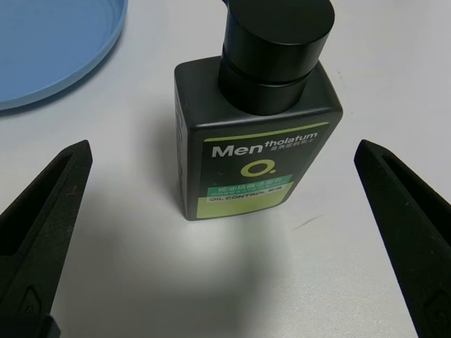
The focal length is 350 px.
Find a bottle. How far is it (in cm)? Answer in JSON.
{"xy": [259, 111], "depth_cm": 12.3}
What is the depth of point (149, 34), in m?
0.29
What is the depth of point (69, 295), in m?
0.19
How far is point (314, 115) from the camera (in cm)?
12.8
